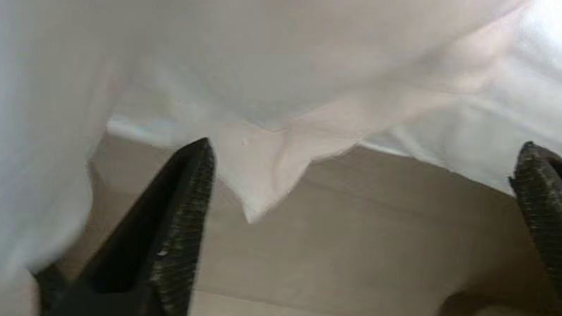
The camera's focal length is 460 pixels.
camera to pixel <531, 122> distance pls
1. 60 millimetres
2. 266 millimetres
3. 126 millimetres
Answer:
2. 266 millimetres
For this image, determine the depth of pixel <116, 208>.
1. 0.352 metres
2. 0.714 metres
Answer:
2. 0.714 metres
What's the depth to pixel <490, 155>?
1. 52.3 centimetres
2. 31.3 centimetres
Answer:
2. 31.3 centimetres
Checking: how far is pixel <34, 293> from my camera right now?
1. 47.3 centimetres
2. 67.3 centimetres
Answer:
1. 47.3 centimetres
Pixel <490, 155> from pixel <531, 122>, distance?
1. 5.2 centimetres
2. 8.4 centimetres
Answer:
1. 5.2 centimetres
